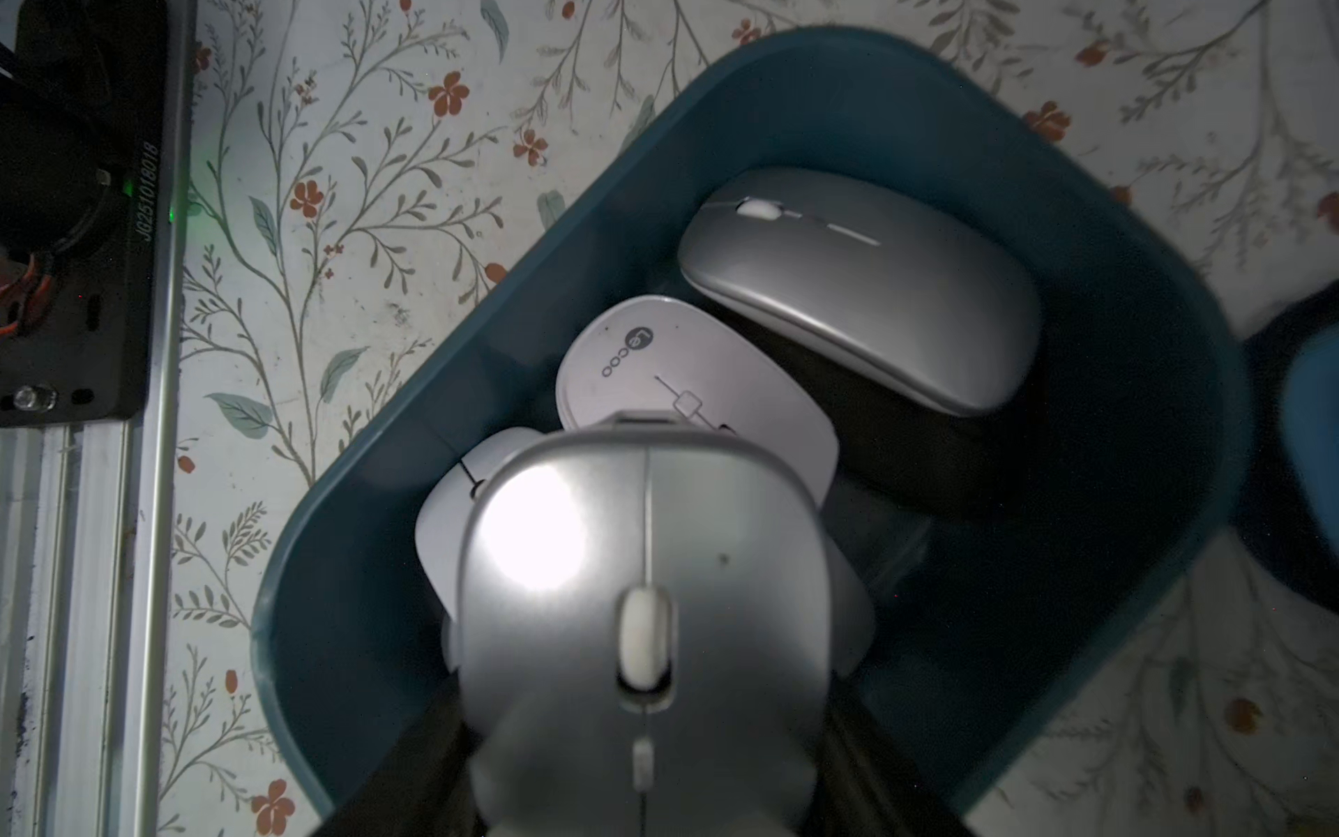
width of the pale grey-white plastic mouse at pixel (834, 259) - 5.5cm.
which farther the dark teal storage box vs the white mouse at pixel (439, 530) - The white mouse.
farther from lens, the silver mouse at pixel (648, 617) or the pale grey-white plastic mouse at pixel (834, 259) - The pale grey-white plastic mouse.
physical length of the pale grey-white plastic mouse at pixel (834, 259) - 10.7cm.
